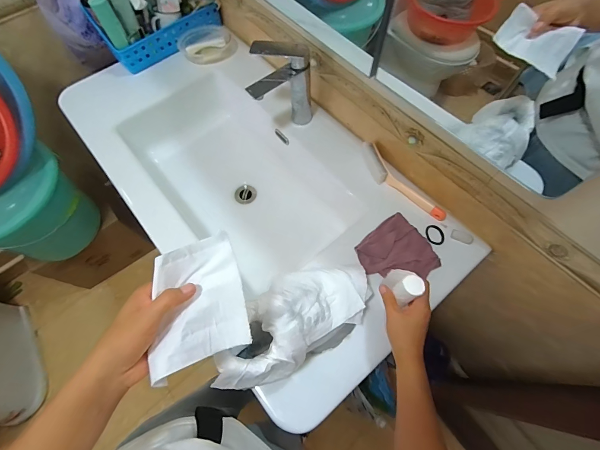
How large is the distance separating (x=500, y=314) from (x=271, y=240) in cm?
61.8

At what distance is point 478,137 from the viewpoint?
0.558m

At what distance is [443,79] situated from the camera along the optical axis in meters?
1.720

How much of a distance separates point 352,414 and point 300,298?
936mm

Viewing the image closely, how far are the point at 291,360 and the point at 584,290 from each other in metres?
0.493

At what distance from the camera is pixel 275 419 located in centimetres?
48.9

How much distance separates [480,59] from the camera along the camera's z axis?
1.601 meters

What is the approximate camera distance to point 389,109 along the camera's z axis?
0.583 meters

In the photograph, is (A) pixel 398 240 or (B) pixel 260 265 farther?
(B) pixel 260 265

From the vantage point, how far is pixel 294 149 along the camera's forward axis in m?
0.799

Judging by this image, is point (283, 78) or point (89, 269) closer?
point (283, 78)

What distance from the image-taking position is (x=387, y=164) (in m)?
0.672

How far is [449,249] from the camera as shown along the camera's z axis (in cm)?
59.4

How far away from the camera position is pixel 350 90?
0.632m

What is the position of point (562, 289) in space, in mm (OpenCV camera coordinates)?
(463, 114, 532)

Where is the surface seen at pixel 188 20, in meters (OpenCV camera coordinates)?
(-0.302, -0.556, 0.822)

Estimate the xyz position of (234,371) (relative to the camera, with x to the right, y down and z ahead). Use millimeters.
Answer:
(-88, 195, 404)

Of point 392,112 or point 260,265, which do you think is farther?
point 260,265

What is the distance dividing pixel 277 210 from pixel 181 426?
0.568 metres

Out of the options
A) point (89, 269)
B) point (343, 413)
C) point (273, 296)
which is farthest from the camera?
point (89, 269)

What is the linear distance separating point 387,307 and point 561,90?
581mm

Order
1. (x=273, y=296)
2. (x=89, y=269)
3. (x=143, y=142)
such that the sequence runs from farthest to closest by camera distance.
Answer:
(x=89, y=269), (x=143, y=142), (x=273, y=296)

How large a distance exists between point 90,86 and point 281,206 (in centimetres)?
60.0
